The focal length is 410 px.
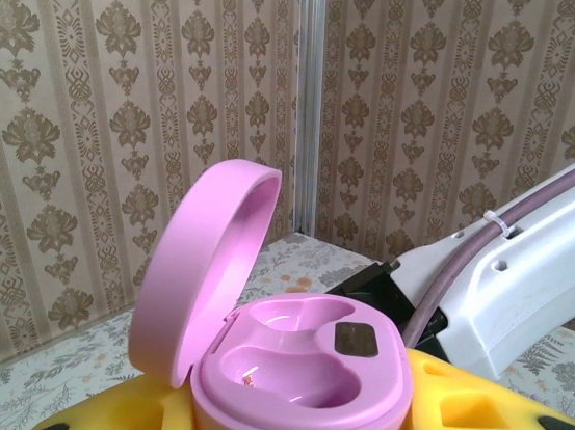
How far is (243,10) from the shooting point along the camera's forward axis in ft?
2.477

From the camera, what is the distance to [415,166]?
2.689ft

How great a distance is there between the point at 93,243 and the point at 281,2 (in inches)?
22.94

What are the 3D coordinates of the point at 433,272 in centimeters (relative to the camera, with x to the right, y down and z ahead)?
(7.1, 2.8, 19.5)

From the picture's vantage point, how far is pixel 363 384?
0.064m

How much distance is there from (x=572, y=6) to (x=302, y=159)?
1.874 ft

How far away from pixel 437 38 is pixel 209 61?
41.1cm

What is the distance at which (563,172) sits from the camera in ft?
0.677

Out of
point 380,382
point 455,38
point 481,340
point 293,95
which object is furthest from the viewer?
point 293,95

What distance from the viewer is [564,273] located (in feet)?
0.589

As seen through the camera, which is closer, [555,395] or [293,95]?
[555,395]

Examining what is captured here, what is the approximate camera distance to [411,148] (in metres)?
0.815

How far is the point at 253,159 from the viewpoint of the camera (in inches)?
34.34

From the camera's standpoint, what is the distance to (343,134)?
912 mm

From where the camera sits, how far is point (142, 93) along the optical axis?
25.55 inches

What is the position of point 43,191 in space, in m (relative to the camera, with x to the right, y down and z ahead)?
(-0.343, -0.033, 0.571)

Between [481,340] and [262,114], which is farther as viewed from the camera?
[262,114]

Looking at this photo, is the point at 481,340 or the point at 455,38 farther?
the point at 455,38

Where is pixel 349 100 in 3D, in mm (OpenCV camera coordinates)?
(135, -248, 880)

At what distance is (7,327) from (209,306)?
638 mm

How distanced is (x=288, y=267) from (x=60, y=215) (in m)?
0.419

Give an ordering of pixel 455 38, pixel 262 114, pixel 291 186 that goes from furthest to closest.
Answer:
1. pixel 291 186
2. pixel 262 114
3. pixel 455 38

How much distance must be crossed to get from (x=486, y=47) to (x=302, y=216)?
21.28 inches
